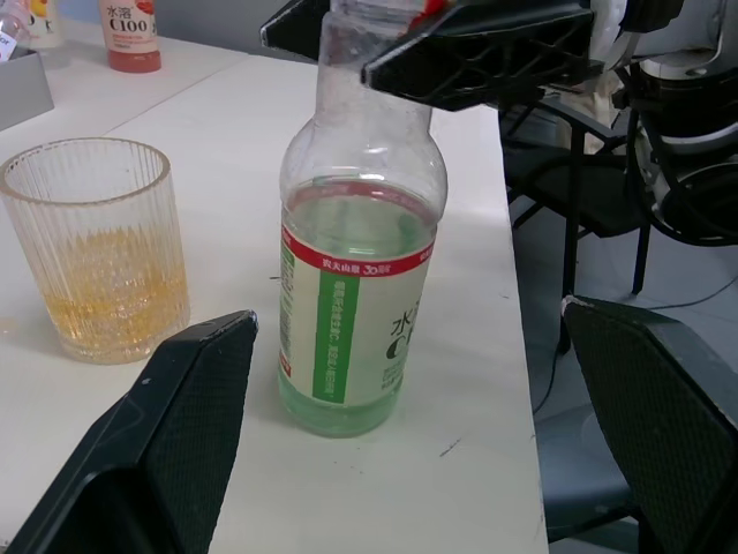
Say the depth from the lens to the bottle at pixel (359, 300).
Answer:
From the viewpoint of this photo, the bottle at pixel (359, 300) is 167 millimetres away.
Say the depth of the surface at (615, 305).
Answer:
From the viewpoint of this photo, the surface at (615, 305) is 88 millimetres away.
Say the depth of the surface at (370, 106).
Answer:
From the viewpoint of this photo, the surface at (370, 106) is 138 millimetres away.
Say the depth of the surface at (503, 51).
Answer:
From the viewpoint of this photo, the surface at (503, 51) is 121 millimetres away.
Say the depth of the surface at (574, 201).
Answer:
From the viewpoint of this photo, the surface at (574, 201) is 1200 millimetres away.
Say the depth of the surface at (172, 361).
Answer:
From the viewpoint of this photo, the surface at (172, 361) is 70 millimetres away.
